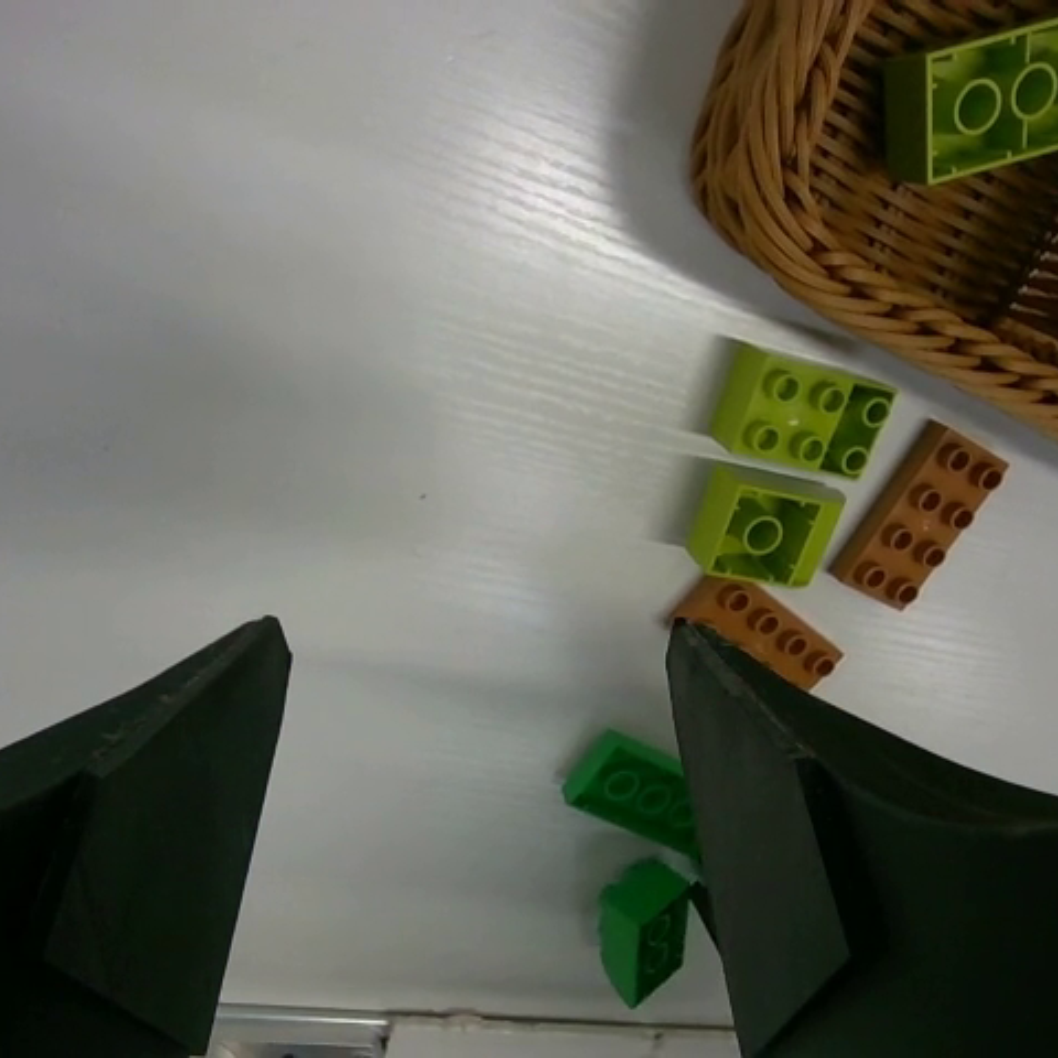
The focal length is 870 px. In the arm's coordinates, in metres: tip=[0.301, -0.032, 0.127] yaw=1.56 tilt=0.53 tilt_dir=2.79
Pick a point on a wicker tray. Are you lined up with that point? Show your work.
Wicker tray: at (1045, 285)
Going straight down, the gripper lands at: (410, 446)
Error right in the picture ~ 0.191 m
Error up in the picture ~ 0.045 m
Picture right, in the arm's axes = (cos(yaw), sin(yaw)) = (cos(1.56), sin(1.56)) = (0.011, 1.000)
Picture up, in the arm's axes = (-sin(yaw), cos(yaw)) = (-1.000, 0.011)
Move = error right * picture right + error up * picture up = 0.191 * (0.011, 1.000) + 0.045 * (-1.000, 0.011) = (-0.043, 0.191) m
Goal = tip + move = (0.301, -0.032) + (-0.043, 0.191) = (0.258, 0.159) m
Length of the move = sqrt((-0.043)**2 + 0.191**2) = 0.196 m
Lined up (within 0.02 m)? 0.196 >= 0.02, so no
